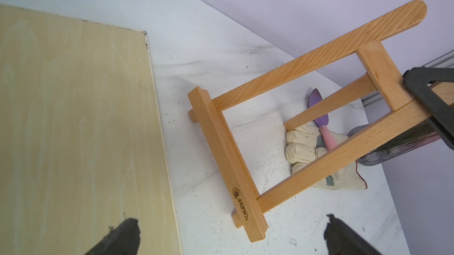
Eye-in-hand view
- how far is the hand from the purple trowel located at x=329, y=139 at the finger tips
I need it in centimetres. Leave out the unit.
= 40.6
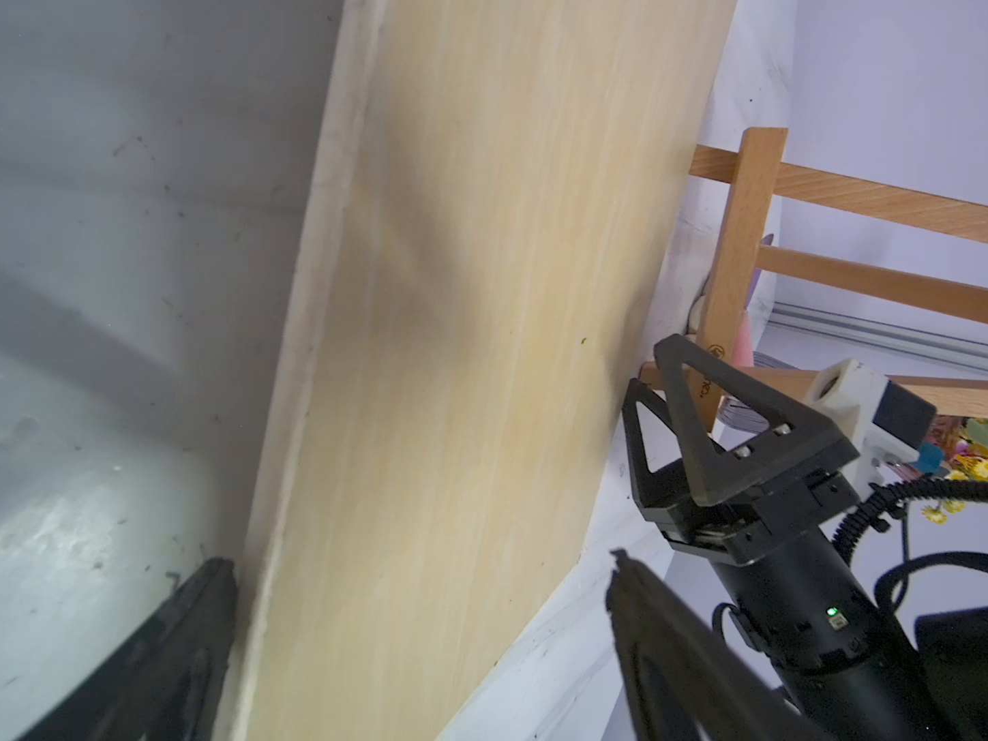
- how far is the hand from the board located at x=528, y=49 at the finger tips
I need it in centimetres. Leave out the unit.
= 11.9
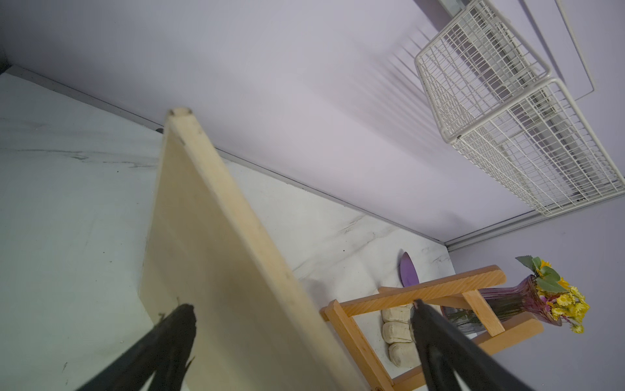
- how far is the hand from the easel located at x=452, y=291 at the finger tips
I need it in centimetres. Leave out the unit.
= 30.6
